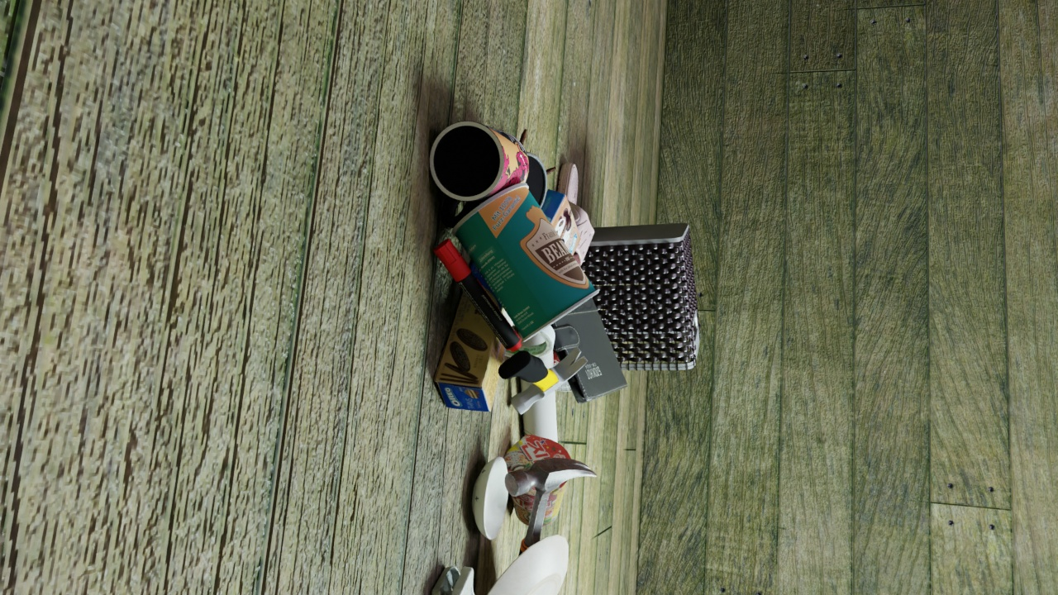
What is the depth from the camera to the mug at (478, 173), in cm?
83.1
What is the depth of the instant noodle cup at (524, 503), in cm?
111.8
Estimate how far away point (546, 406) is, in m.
1.139
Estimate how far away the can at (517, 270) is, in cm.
83.5
